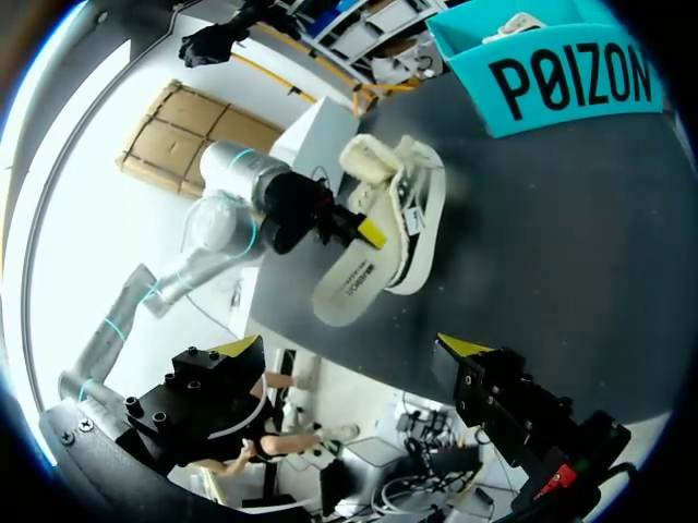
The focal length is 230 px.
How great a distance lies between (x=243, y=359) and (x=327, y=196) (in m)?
0.249

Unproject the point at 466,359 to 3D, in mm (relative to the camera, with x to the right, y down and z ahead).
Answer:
(45, 39, 76)

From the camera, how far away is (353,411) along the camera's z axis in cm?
117.5

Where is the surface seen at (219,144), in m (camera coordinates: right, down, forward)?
(-0.247, -0.218, 0.350)

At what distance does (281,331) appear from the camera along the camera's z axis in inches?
22.42

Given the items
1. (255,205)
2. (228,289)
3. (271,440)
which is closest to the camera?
(255,205)

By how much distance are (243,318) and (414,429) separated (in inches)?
42.53

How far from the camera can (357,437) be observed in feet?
3.529

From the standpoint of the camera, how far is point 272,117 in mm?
1627

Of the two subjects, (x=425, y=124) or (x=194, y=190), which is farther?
(x=194, y=190)

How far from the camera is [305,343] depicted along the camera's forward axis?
471 millimetres

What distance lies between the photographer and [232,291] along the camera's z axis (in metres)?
1.483

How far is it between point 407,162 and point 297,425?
74.41 inches

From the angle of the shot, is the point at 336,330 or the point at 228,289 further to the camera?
the point at 228,289

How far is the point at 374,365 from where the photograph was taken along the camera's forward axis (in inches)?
12.73

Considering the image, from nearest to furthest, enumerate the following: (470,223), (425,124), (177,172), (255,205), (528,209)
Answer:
(528,209) → (470,223) → (255,205) → (425,124) → (177,172)

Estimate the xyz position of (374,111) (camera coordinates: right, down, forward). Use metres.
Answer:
(0.076, -0.444, 0.594)

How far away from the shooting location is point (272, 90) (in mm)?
1614

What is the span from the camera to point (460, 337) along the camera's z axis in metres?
0.244

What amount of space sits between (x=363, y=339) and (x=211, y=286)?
4.654 ft

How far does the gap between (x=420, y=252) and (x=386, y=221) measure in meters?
0.060

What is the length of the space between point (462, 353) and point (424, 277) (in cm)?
22.9
